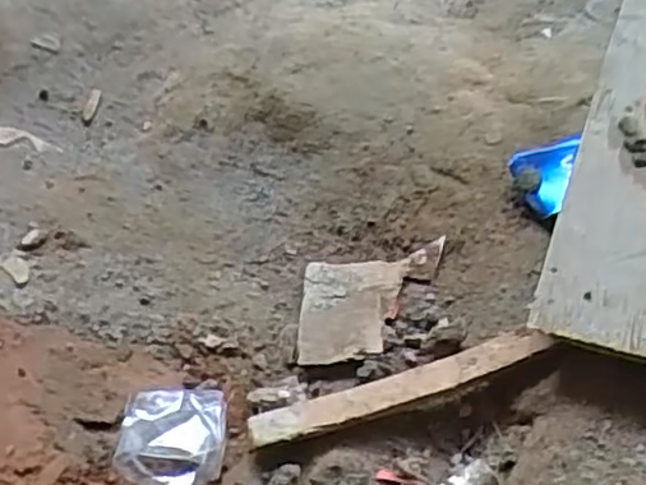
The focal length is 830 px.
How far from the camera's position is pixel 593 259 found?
521 mm

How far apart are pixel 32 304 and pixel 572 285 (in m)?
0.378

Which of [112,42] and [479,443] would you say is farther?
[112,42]

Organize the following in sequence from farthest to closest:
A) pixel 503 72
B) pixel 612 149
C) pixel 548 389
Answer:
pixel 503 72 > pixel 612 149 > pixel 548 389

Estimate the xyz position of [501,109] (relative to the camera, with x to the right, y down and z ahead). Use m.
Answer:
(0.139, -0.103, 0.649)

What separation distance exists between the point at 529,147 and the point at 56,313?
364 millimetres

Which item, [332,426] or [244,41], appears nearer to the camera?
[332,426]

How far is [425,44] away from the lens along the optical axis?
743mm

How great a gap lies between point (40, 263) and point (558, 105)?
409 millimetres

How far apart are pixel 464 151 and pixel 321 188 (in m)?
0.114

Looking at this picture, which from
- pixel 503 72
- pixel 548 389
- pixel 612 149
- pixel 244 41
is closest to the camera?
pixel 548 389

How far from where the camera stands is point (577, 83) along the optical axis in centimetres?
66.2

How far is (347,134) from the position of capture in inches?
26.10

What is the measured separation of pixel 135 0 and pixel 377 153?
0.296m

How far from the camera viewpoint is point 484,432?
0.511 metres

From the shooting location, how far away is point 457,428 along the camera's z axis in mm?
516

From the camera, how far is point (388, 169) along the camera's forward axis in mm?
645

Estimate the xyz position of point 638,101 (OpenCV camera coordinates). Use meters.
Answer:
(0.240, -0.107, 0.628)

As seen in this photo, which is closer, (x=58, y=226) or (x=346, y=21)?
(x=58, y=226)

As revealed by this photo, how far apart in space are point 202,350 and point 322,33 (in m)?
0.307

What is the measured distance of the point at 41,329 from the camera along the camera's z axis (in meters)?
0.596

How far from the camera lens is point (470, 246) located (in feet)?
1.949

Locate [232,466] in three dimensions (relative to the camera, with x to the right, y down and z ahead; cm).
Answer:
(-5.6, 14.1, 51.7)
